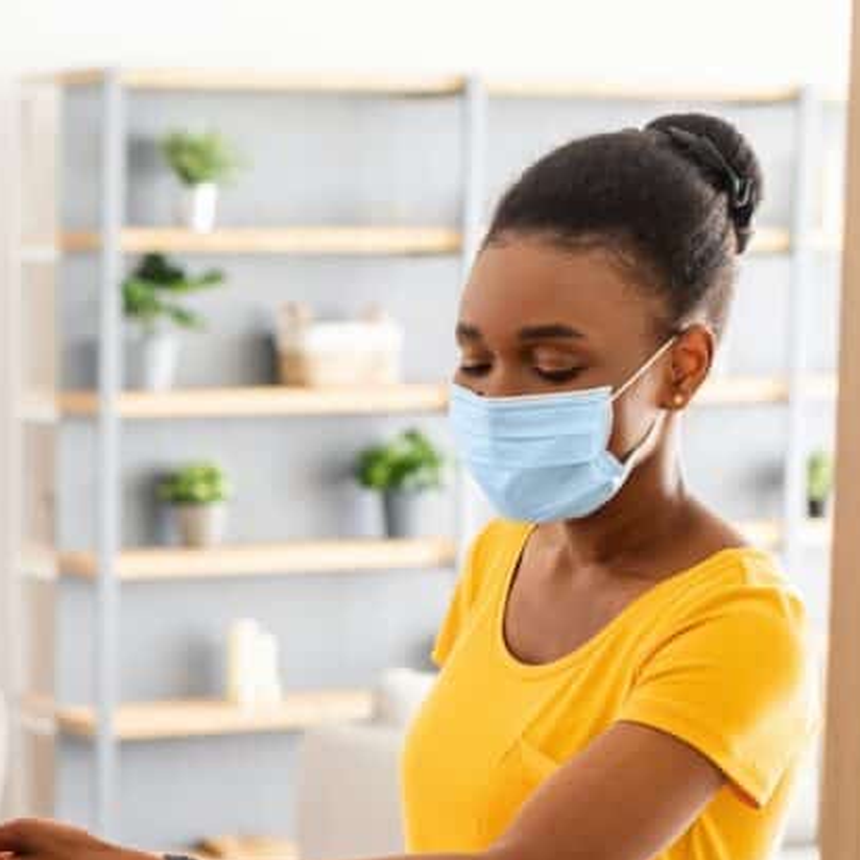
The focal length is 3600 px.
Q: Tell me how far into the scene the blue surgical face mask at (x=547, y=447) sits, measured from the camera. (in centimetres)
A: 214.0 centimetres
